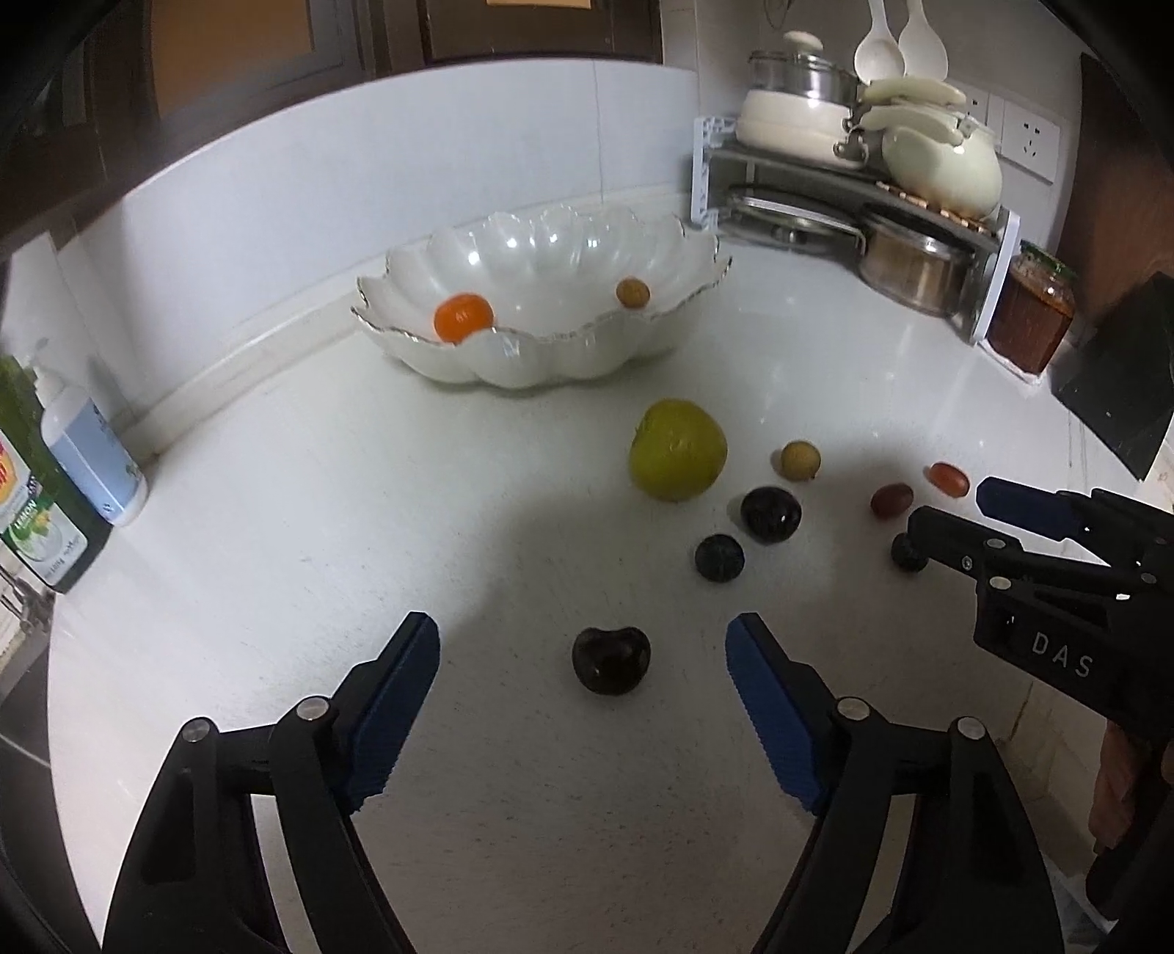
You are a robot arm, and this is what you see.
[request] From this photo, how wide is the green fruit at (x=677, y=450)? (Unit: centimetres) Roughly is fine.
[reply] 4 centimetres
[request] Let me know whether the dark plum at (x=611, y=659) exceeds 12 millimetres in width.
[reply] yep
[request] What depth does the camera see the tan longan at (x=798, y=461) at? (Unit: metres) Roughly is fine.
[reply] 0.22 metres
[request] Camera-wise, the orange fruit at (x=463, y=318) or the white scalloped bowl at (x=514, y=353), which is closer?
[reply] the white scalloped bowl
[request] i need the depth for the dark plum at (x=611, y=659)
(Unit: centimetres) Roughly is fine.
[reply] 15 centimetres
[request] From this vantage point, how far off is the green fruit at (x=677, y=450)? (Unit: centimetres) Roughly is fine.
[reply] 19 centimetres
